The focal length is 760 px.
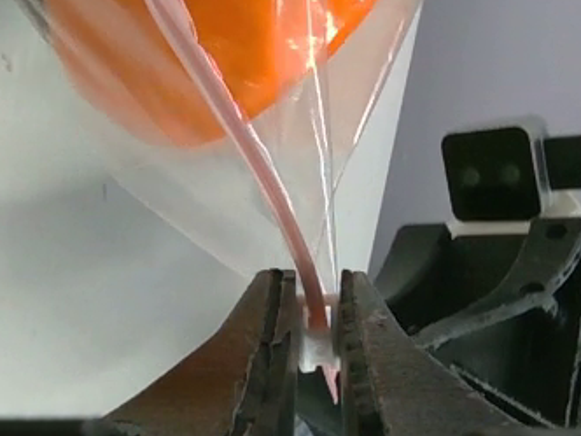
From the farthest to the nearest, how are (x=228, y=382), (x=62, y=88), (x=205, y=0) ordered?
(x=62, y=88)
(x=205, y=0)
(x=228, y=382)

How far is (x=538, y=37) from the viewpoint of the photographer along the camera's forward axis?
62.8 centimetres

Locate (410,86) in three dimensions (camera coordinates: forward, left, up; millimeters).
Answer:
(668, -107, 117)

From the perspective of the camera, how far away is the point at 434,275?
11.20 inches

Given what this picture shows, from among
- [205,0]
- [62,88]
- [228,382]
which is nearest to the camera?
[228,382]

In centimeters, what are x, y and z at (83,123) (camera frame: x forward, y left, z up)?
(27.4, 7.3, 3.4)

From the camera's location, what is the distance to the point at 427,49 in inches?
25.95

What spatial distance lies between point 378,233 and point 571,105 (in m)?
0.203

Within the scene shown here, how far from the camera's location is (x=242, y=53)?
0.146 m

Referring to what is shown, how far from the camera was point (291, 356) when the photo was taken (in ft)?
0.328

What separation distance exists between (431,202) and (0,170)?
1.626 ft

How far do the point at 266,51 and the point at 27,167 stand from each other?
13.7 centimetres

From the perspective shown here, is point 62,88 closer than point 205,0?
No

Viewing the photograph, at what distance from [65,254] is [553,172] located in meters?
0.198

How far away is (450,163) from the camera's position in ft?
1.087

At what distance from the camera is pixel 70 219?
0.282 m

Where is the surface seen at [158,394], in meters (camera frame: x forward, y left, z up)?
(0.086, 0.015, -0.020)

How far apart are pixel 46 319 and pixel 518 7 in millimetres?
494

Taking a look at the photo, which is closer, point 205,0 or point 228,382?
point 228,382

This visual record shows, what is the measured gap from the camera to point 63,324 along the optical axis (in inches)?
11.52

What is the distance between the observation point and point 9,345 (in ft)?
0.881

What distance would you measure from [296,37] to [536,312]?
15.0 cm
